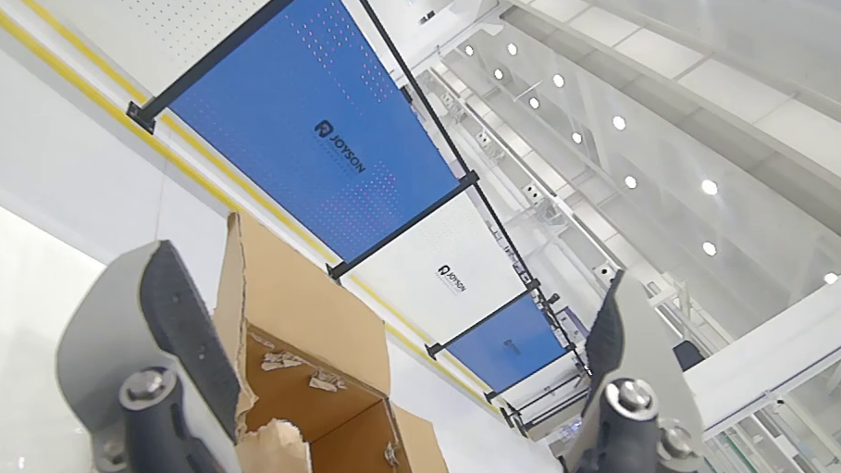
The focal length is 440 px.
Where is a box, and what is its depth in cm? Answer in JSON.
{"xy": [321, 429], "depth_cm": 62.3}
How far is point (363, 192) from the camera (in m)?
2.66
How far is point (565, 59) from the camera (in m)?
9.43
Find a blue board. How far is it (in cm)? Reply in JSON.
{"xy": [304, 110], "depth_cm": 223.1}
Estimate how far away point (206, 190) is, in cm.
215.6
